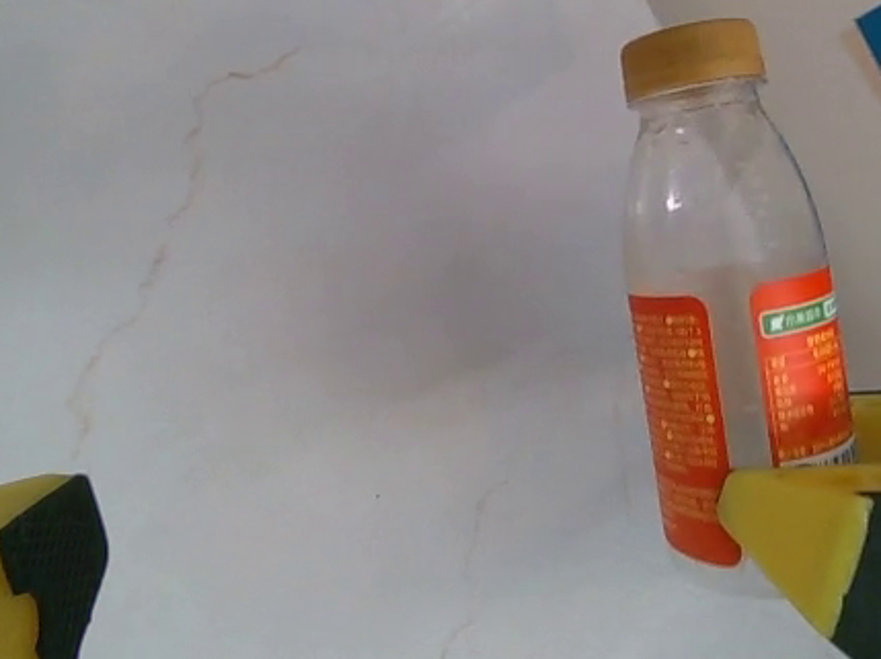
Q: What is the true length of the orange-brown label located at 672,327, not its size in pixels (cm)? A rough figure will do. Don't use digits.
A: seven centimetres
